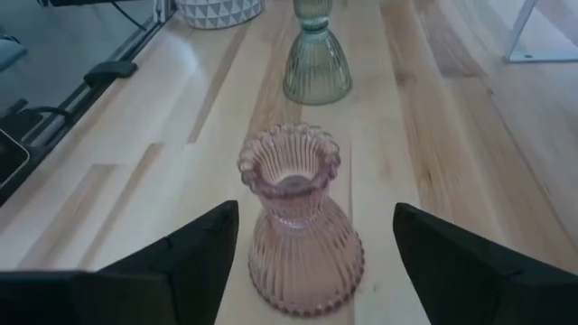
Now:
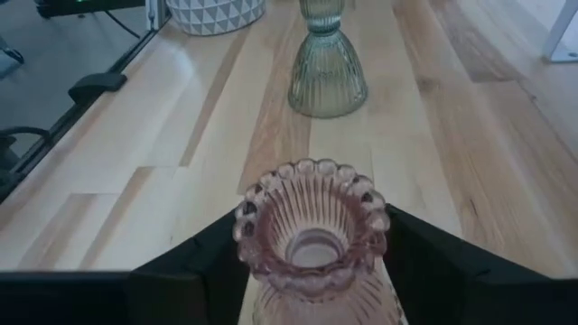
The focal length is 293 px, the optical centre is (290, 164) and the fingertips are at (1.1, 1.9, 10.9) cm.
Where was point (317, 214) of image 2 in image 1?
[296, 163]
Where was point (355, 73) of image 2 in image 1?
[340, 67]
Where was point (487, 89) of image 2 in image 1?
[453, 83]
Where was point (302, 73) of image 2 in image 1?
[295, 66]
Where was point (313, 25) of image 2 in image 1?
[305, 24]
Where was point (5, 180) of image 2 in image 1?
[36, 151]
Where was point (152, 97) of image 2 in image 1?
[161, 83]
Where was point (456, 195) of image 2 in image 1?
[416, 168]
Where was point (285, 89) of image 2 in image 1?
[280, 80]
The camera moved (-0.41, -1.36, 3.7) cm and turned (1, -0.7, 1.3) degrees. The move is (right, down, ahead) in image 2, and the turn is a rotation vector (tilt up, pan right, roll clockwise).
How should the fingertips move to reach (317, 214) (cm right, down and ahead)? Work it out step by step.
Match in image 1: (296, 163)
Lens distortion: small
Without the rotation = (296, 163) rotated by (-1, 0.7, -1.3) degrees = (300, 168)
Disparity in y = 168 - 214 = -46 px
Pixels from centre = 168 - 164 = 4 px
Depth = (focal length * move down - pixels from centre * move ahead) / disparity = (293 * (-1.36) - 4 * 3.7) / (-46) = (-398.48 - 14.8) / (-46) = -413.28 / (-46) = 9.0 cm
Right of the camera = (x - centre x) * depth / focal length = (317 - 290) * 9.0 / 293 = 0.8 cm
Down from the camera = (y - centre y) * depth / focal length = (214 - 164) * 9.0 / 293 = 1.5 cm
Offset = (right, down, depth) - fingertips = (0.8, 1.5, 9.0) - (1.1, 1.9, 10.9) = (-0.3, -0.4, -1.9) cm
Would the fingertips close on that exact spot? yes
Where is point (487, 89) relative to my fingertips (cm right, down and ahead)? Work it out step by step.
Match in image 1: (453, 83)
Lens distortion: small
Without the rotation = (453, 83) rotated by (-1, 0.7, -1.3) degrees = (455, 84)
Disparity in x = 455 - 487 = -32 px
Pixels from centre = 455 - 290 = 165 px
Depth = (focal length * move right - pixels from centre * move ahead) / disparity = (293 * (-0.41) - 165 * 3.7) / (-32) = (-120.13 - 610.5) / (-32) = -730.63 / (-32) = 22.8 cm
Right of the camera ≈ 15.5 cm
Down from the camera ≈ -5.9 cm
Offset = (right, down, depth) - fingertips = (15.5, -5.9, 22.8) - (1.1, 1.9, 10.9) = (14.4, -7.8, 11.9) cm
Would the fingertips close on that exact spot? no
